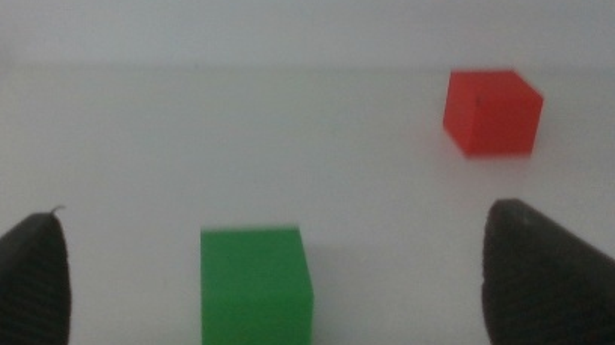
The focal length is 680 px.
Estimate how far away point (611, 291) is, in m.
0.084
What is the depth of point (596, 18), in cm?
64.2
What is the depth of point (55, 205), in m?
0.436
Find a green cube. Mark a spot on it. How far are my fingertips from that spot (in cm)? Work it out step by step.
Where the fingertips would meet: pixel (282, 248), depth ≈ 11.9 cm
Green cube: pixel (255, 286), depth ≈ 30.6 cm
Forward = object depth - fingertip depth = 30.6 - 11.9 = 18.7 cm
Right of the fingertips ≈ -0.6 cm
Down from the fingertips ≈ 6.2 cm
Distance = sqrt(forward^2 + right^2 + down^2) = sqrt(18.7^2 + (-0.6)^2 + 6.2^2) = 19.7 cm
